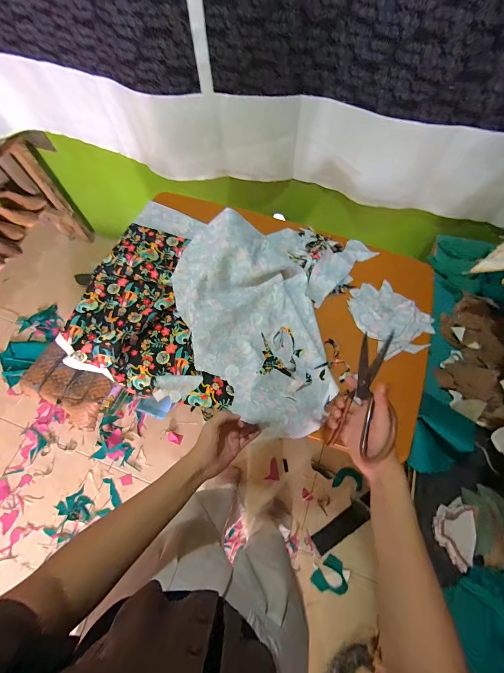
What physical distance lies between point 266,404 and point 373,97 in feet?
2.300

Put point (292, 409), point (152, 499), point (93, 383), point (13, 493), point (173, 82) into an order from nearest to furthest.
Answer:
point (152, 499) → point (292, 409) → point (173, 82) → point (93, 383) → point (13, 493)

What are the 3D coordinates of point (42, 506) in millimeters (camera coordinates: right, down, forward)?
(-813, 657, 1094)

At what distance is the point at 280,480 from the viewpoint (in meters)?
1.119

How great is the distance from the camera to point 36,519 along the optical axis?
1.080 m

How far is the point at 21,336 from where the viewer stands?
4.397 ft

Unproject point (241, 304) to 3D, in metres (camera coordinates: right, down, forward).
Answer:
(-0.021, -0.065, 0.578)

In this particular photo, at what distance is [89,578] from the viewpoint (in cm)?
30.8

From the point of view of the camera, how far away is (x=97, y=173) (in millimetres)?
1289

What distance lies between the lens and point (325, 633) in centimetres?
90.4

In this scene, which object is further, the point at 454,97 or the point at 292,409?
the point at 454,97

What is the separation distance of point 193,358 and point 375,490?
375mm

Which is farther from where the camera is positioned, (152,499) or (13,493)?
(13,493)

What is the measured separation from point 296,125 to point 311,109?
0.187 feet

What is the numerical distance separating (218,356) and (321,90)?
65.1 cm

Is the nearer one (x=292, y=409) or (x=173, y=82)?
(x=292, y=409)

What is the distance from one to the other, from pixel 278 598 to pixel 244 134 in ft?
3.397

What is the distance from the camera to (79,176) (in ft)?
4.121

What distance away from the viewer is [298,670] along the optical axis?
0.411 meters

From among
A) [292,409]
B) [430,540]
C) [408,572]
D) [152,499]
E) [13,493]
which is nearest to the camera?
[408,572]

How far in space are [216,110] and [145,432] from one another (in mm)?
1142

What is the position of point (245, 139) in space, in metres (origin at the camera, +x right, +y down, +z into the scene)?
(-0.020, -0.550, 0.789)

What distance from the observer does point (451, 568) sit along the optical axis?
509 millimetres
